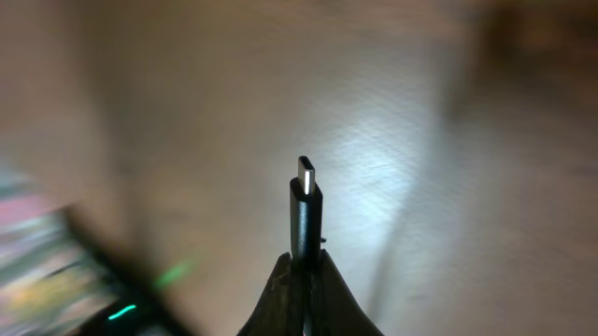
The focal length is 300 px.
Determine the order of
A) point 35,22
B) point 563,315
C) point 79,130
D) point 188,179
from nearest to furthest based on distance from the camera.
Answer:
1. point 563,315
2. point 188,179
3. point 35,22
4. point 79,130

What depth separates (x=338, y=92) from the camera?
0.490 ft

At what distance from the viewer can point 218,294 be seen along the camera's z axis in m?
0.301

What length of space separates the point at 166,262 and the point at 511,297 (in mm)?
319

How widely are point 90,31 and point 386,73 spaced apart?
249 mm

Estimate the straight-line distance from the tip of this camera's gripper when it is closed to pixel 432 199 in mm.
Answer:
84

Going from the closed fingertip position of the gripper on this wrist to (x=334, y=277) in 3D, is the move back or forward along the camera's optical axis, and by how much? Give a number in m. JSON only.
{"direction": "back", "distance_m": 0.020}

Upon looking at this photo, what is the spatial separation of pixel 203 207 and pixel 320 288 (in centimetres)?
19.9

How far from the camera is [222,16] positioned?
6.71 inches

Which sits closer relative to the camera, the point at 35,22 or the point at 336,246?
the point at 336,246

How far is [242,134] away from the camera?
197mm

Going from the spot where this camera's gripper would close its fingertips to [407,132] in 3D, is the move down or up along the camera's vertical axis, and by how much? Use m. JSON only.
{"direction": "up", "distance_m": 0.051}

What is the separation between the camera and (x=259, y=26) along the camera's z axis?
16.0 centimetres

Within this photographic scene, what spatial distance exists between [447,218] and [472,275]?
0.106ft

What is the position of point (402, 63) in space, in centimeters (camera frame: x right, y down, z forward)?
(4.5, -4.4, 12.9)

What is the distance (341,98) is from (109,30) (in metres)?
0.200

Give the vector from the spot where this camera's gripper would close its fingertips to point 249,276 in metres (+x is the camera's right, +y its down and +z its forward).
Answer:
(-0.039, 0.058, 0.161)

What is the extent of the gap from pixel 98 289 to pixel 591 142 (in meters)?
0.516

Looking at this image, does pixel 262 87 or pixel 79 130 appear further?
pixel 79 130

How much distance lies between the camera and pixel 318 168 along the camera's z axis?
6.84 inches

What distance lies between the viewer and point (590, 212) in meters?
0.113

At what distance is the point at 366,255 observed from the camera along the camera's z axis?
17.8cm

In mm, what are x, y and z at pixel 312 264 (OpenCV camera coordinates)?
(5, 29, 89)

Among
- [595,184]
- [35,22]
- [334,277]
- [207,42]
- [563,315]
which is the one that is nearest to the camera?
[334,277]

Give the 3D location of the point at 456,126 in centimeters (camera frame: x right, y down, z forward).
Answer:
(6.7, -1.7, 12.7)

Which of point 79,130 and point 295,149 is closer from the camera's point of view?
point 295,149

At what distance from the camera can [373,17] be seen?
5.04 inches
